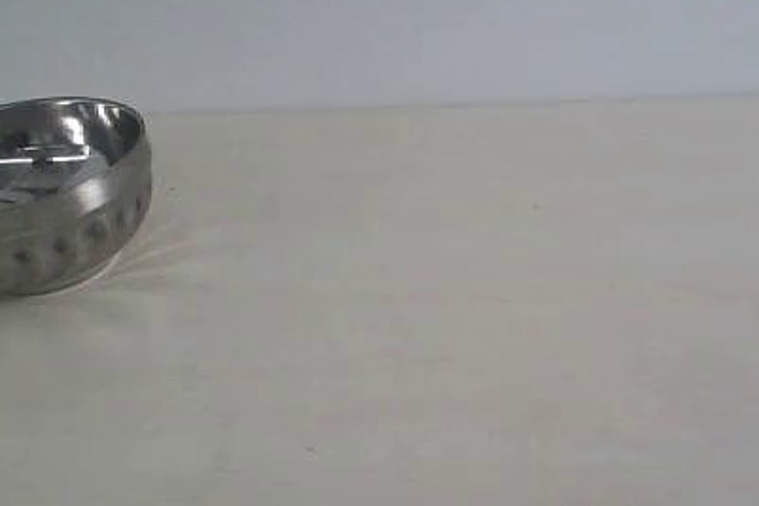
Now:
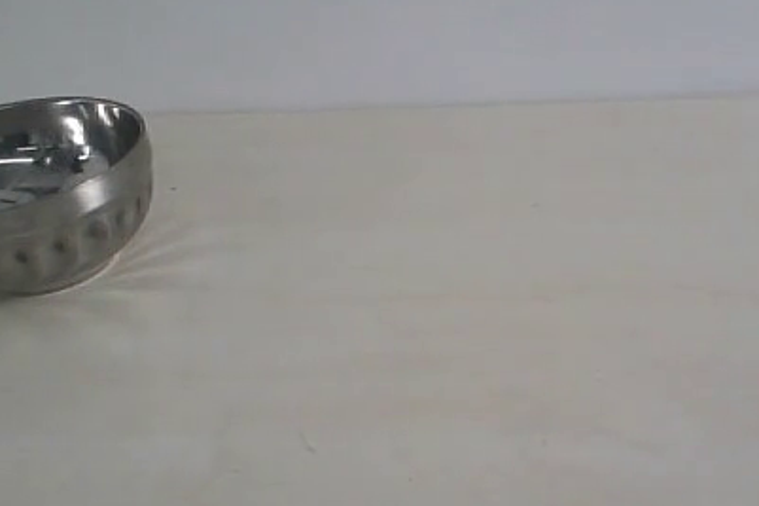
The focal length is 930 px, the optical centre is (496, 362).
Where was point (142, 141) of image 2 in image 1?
[142, 141]
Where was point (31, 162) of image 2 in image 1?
[30, 162]
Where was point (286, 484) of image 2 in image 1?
[285, 484]
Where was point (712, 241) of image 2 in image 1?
[712, 241]
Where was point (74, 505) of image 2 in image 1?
[73, 505]
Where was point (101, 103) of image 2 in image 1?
[100, 103]
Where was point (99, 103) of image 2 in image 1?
[98, 103]
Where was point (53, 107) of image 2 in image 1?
[53, 107]
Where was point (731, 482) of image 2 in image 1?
[730, 482]
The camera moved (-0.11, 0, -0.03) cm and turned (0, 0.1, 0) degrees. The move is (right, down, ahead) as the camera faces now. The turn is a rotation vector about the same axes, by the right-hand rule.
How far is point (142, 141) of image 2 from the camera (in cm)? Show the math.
Same point in image 1: (142, 141)
Lens distortion: small
Without the rotation = (142, 141) rotated by (0, -0.1, 0) degrees = (140, 141)
Disparity in x = 140 - 142 = -2 px, too small to triangulate
Estimated depth ≈ 46.7 cm
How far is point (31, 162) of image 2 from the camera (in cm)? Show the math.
Same point in image 1: (30, 162)
Lens distortion: small
Without the rotation = (30, 162) rotated by (0, -0.1, 0) degrees = (28, 162)
Disparity in x = 28 - 31 = -3 px, too small to triangulate
Estimated depth ≈ 50.4 cm
